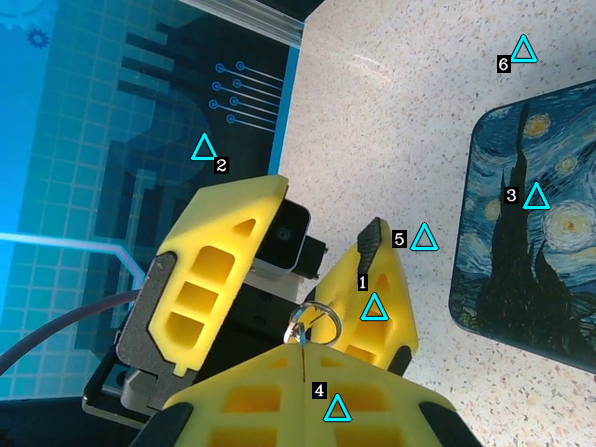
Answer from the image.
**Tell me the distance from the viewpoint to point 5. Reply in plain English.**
About 34.1 centimeters.

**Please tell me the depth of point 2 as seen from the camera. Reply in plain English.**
Roughly 71.5 centimeters.

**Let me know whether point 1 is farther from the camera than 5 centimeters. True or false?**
true

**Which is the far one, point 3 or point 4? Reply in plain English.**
It's point 3.

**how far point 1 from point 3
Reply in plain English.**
12.6 centimeters

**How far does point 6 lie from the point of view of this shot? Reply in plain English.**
Around 28.1 centimeters.

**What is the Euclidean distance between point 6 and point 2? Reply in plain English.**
56.5 centimeters or so.

